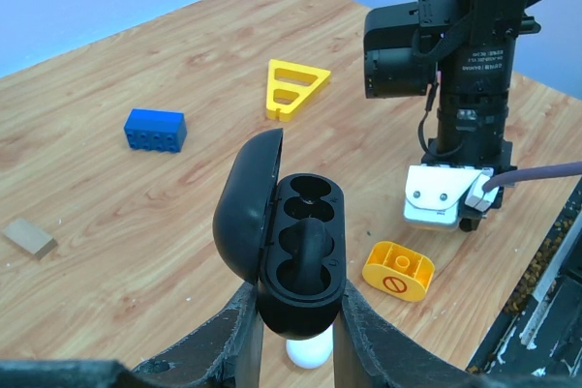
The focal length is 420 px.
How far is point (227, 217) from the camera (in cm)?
10.6
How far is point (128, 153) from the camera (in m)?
0.513
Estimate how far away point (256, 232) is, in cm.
10.6
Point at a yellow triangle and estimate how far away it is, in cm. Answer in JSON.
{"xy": [291, 92], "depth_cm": 59.2}
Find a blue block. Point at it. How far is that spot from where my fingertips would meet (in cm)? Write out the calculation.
Where the fingertips would meet: at (299, 285), depth ≈ 14.9 cm
Blue block: at (155, 128), depth ≈ 49.7 cm
Ahead = object depth − fingertip depth = 49.7 − 14.9 = 34.8 cm
Right of the fingertips ≈ -17.6 cm
Down from the fingertips ≈ -14.7 cm
Distance = √(ahead² + right² + down²) = √(34.8² + (-17.6)² + (-14.7)²) = 41.7 cm
